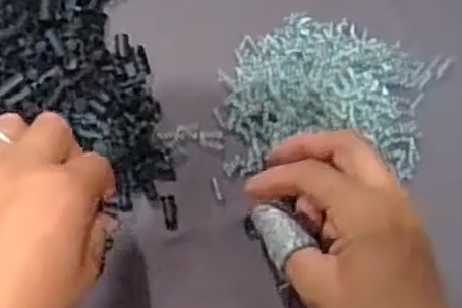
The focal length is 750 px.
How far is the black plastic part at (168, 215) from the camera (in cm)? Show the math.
Edge pixels: (167, 195), (173, 230)
True size: about 2.0 cm
Size in the image = sqrt((173 - 167)^2 + (230 - 195)^2) = 36 px
Depth = focal length * true size / size in the image = 750 * 2.0 / 36 = 41.7 cm
